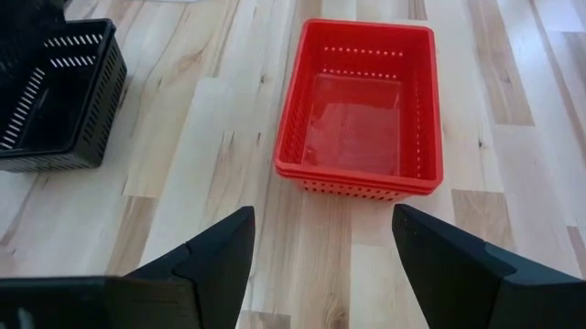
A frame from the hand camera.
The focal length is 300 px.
- camera depth of the black baskets at [55, 91]: 0.328 meters
- depth order the point at [337, 310] vs the point at [127, 158] - farther: the point at [127, 158]
- the point at [357, 266] z-depth: 0.242 meters
